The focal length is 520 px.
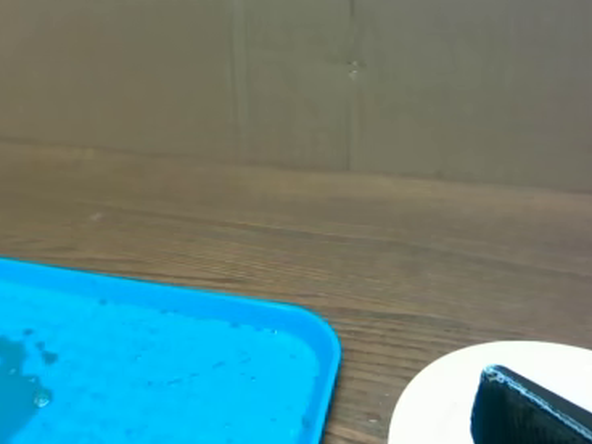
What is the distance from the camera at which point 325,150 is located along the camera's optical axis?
0.66 meters

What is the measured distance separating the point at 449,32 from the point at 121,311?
0.42m

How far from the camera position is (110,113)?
2.418 ft

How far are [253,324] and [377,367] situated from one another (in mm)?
94

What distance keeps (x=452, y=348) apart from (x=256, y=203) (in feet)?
0.91

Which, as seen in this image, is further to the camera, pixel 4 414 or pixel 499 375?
pixel 4 414

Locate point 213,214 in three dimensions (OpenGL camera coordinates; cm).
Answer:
(-9.1, 0.8, -56.2)

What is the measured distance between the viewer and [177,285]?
17.50 inches

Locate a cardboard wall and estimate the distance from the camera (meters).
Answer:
[356, 24], 0.580 meters

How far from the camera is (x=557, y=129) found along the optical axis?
566 mm

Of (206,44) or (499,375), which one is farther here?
(206,44)

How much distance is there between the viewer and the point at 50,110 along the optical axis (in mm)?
774

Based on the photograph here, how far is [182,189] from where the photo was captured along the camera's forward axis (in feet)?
2.06

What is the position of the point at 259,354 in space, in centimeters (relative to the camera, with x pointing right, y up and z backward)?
(-2.6, -9.2, -36.6)

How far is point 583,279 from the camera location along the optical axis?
0.44m

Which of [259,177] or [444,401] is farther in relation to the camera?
[259,177]

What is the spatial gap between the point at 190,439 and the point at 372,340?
0.479 ft

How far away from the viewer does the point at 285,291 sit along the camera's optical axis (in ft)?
1.43
